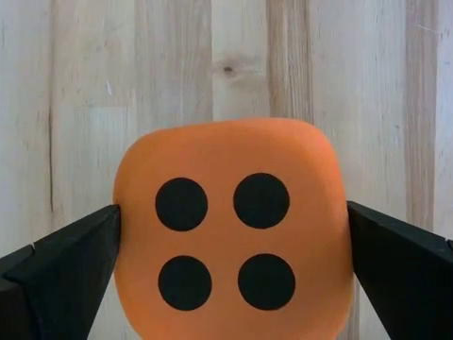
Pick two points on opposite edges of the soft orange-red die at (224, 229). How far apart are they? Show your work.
Real size ≈ 6.9 cm
Edge pixels: (122, 229), (347, 229)
Size in pixels = 347 - 122 = 225 px
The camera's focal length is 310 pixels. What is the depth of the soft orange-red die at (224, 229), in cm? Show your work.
Depth = focal length · real size / size in pixels = 310 · 6.9 / 225 = 9.5 cm
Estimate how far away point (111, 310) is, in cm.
17.6
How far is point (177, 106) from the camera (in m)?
0.168
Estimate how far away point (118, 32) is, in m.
0.164
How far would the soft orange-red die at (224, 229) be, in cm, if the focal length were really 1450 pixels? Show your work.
Depth = focal length · real size / size in pixels = 1450 · 6.9 / 225 = 44.5 cm
